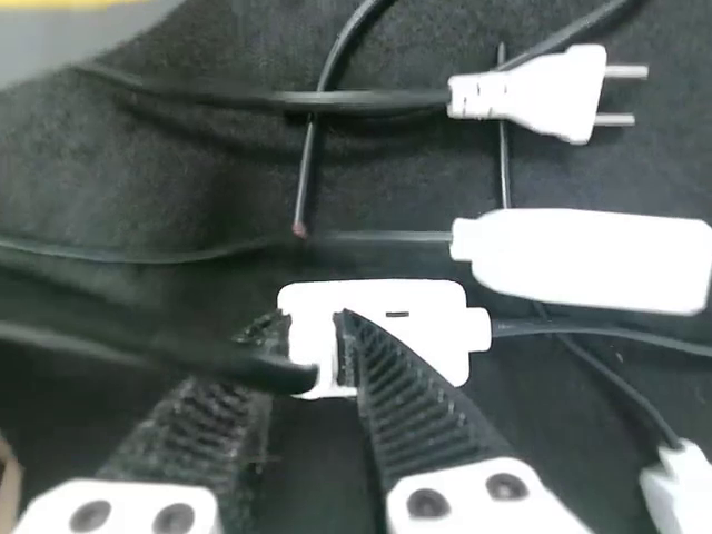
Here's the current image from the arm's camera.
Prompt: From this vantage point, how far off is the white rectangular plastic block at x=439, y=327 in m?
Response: about 0.129 meters

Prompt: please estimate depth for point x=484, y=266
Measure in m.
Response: about 0.130 meters

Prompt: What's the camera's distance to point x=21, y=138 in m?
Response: about 0.150 meters

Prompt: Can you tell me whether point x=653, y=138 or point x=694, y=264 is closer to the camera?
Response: point x=694, y=264

